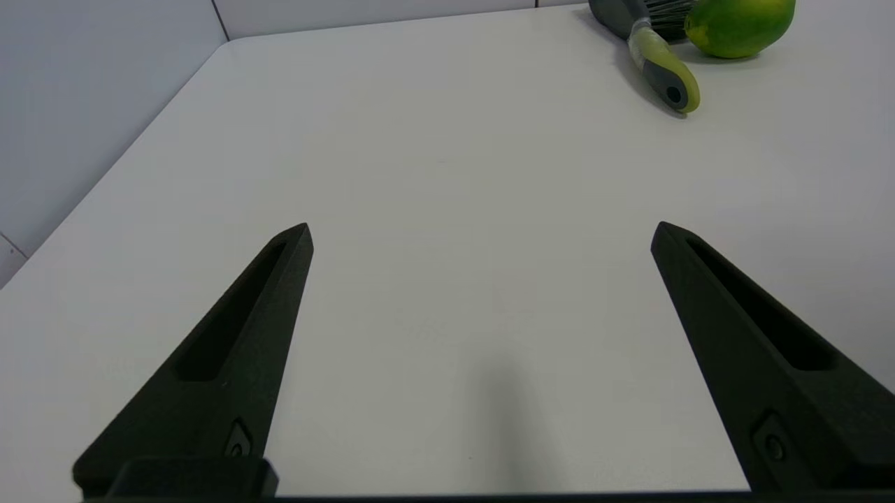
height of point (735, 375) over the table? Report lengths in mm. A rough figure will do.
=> 102 millimeters
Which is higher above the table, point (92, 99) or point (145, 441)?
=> point (145, 441)
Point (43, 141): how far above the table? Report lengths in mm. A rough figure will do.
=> 43 millimeters
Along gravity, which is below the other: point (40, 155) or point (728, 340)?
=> point (40, 155)
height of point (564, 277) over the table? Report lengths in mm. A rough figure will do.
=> 0 millimeters
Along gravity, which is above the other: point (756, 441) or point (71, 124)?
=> point (756, 441)
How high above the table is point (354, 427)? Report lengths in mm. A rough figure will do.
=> 0 millimeters
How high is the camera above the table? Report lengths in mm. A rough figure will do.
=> 181 millimeters
